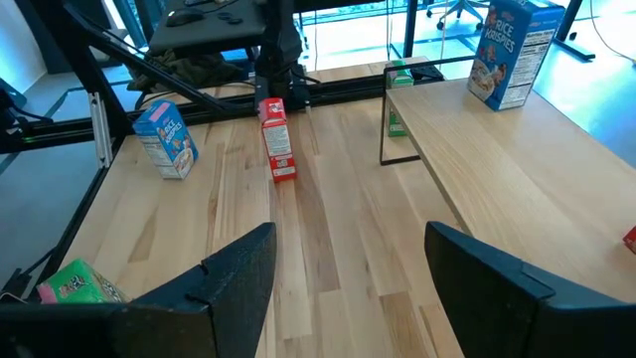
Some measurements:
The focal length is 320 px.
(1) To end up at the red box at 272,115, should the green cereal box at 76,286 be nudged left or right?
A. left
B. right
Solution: B.
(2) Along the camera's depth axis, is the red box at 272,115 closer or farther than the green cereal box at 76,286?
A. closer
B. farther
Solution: B.
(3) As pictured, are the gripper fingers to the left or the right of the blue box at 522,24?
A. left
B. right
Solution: A.
